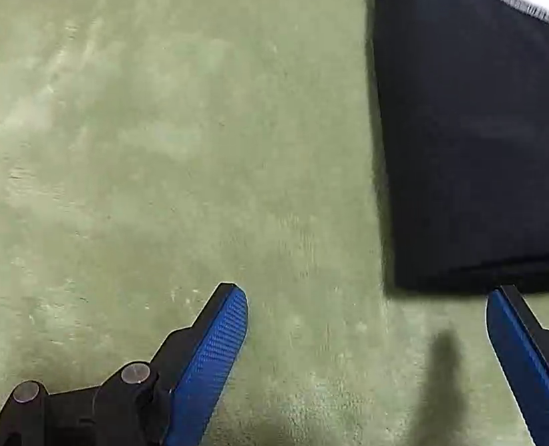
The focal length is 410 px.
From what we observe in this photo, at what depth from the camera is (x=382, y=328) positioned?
0.439 ft

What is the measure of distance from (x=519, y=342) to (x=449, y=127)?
0.310 ft

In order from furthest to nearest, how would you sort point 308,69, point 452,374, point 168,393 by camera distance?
point 308,69, point 452,374, point 168,393

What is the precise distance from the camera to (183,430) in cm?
7.5

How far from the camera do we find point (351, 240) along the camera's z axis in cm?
14.8

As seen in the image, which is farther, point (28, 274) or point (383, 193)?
point (383, 193)

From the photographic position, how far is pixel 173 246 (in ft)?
0.468

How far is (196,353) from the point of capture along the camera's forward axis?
0.090 metres

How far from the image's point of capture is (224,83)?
7.05 inches

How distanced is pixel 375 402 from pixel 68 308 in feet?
0.350

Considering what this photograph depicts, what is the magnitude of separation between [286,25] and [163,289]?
5.90 inches

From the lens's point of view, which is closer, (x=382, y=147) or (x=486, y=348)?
(x=486, y=348)

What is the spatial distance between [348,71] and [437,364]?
140mm

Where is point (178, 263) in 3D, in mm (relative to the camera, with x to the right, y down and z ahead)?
(-33, 14, 140)

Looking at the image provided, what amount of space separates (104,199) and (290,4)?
5.93 inches

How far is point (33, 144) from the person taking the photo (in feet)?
0.519

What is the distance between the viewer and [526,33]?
0.592 ft

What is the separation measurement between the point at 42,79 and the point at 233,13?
0.110m

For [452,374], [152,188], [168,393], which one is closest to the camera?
[168,393]

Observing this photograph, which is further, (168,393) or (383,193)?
(383,193)

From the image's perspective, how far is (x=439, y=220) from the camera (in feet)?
0.442

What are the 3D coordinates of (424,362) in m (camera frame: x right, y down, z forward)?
(0.049, 0.049, 0.129)

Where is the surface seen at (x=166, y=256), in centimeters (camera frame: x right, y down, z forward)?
(-3.8, 1.2, 14.1)
